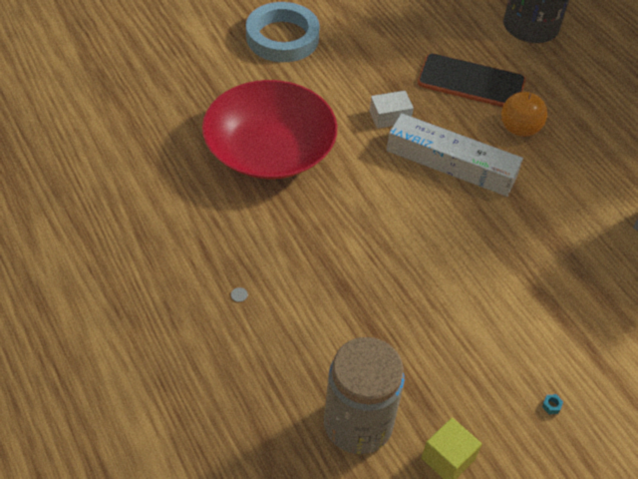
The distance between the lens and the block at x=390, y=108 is 1272mm.
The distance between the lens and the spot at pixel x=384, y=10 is 1445mm.
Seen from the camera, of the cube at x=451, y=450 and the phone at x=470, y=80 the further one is the phone.
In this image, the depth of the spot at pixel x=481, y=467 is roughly 986mm.
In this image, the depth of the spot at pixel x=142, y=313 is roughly 1085mm.
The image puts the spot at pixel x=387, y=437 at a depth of 982mm.
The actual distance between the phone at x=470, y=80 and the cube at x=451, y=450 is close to 600mm.
